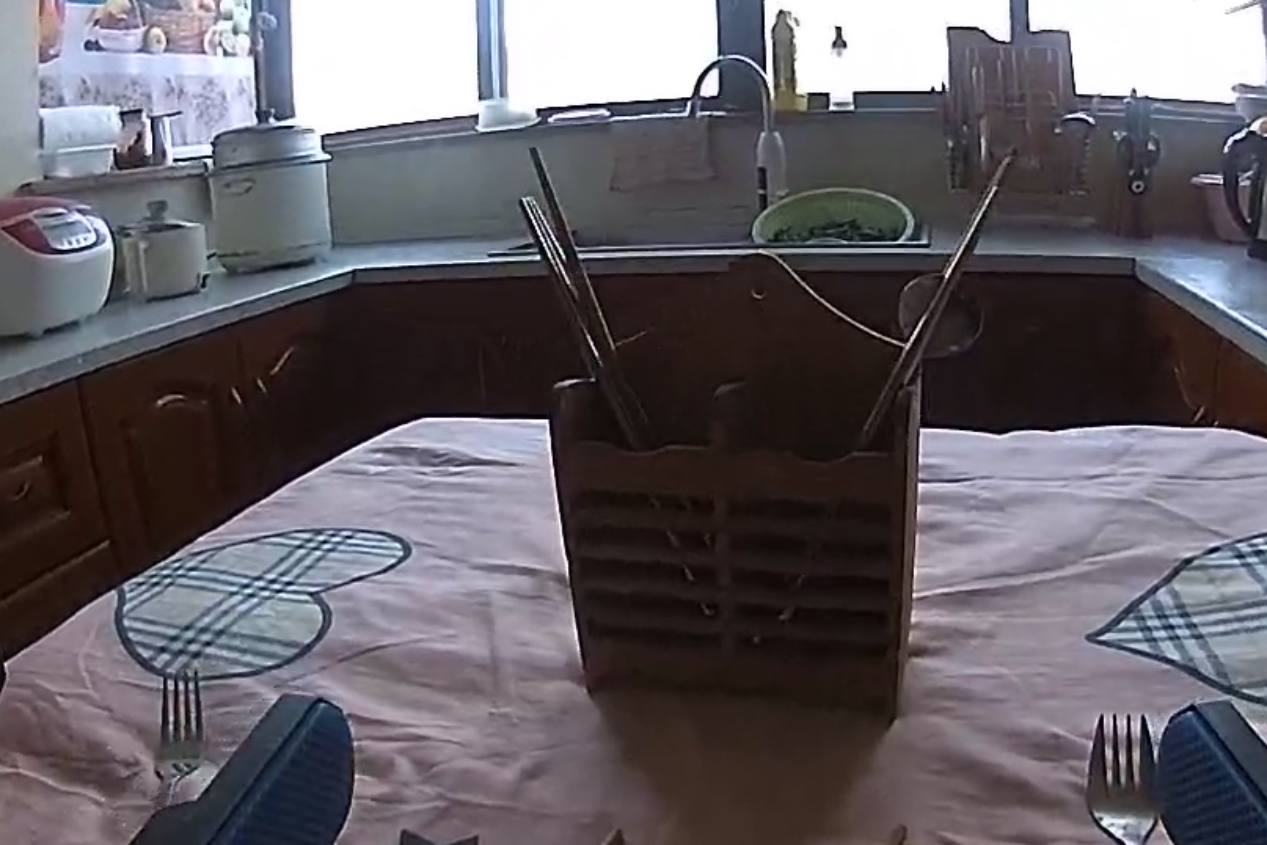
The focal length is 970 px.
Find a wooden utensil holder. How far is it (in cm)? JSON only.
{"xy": [715, 566], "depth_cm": 39.3}
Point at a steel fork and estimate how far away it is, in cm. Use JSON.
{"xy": [1124, 751], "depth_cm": 33.9}
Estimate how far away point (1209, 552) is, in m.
0.514
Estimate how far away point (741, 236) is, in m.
2.059
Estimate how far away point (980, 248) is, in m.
1.572
